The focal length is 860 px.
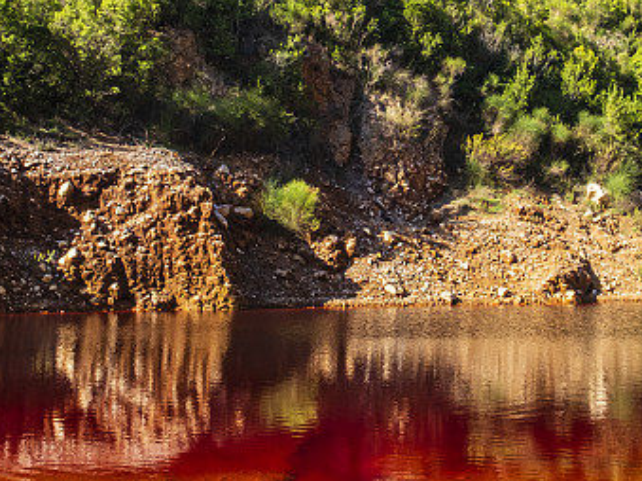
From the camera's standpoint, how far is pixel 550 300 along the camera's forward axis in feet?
80.9

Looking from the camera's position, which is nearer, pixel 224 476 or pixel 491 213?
pixel 224 476

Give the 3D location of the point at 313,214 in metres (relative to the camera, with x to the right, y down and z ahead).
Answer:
(-0.18, -0.78, 25.02)

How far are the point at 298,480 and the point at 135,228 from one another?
14443 mm

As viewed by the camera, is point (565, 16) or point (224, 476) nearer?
point (224, 476)

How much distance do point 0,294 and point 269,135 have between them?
10.1 m

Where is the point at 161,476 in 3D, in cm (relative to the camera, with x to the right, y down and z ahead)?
(-152, 227, 876)

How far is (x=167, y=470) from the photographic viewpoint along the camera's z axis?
8947 millimetres

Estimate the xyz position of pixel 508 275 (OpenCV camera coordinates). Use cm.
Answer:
(564, 102, 2569)

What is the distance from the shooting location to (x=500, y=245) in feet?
88.0

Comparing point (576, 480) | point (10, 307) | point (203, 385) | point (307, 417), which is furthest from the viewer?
point (10, 307)

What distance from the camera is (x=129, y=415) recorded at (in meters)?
11.2

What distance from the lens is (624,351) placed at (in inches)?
638

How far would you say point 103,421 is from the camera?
10.9m

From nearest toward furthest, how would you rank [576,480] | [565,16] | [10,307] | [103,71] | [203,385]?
[576,480] → [203,385] → [10,307] → [103,71] → [565,16]

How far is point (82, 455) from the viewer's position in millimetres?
9442

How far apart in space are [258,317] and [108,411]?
9.96 m

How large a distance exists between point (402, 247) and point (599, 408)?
47.9 ft

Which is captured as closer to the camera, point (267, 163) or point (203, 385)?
point (203, 385)

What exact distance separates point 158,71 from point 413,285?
10.1 m

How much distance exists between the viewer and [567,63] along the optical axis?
113 feet

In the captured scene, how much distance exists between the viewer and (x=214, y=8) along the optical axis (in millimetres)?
28835

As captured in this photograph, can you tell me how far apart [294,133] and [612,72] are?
15.2 m
